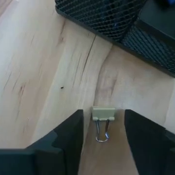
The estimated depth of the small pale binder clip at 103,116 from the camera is 11.1cm.
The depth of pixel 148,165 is 7.2cm.
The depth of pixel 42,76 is 11.5cm.
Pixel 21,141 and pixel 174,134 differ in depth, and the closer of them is pixel 174,134.
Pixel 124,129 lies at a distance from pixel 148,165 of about 4.1cm.
